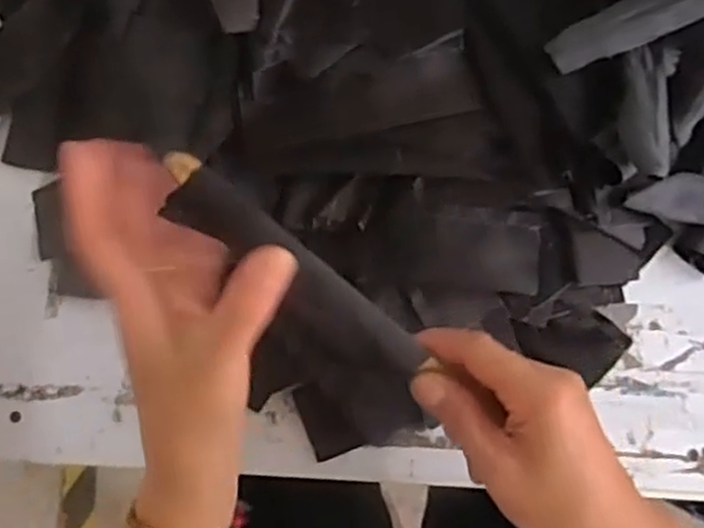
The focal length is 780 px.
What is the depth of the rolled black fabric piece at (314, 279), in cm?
39.0
